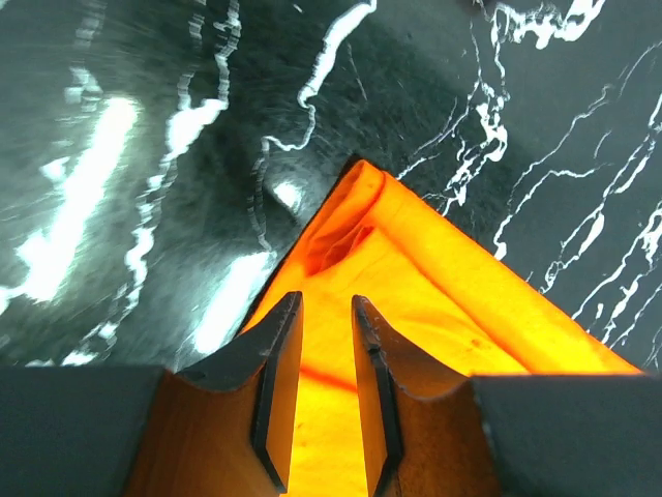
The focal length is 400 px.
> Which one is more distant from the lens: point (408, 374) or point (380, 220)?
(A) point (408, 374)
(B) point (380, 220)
(B)
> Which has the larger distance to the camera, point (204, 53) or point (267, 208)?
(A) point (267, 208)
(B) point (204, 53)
(A)
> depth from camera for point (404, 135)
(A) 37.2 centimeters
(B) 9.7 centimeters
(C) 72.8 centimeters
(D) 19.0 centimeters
(D)
